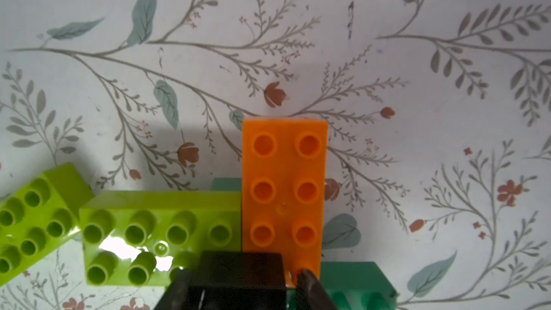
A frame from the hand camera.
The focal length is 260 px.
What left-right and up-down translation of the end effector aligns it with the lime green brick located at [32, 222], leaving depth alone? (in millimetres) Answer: 104 millimetres to the left and 0 millimetres up.
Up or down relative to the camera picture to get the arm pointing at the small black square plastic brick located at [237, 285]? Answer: Up.
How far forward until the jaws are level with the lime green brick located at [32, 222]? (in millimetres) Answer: 30 millimetres.
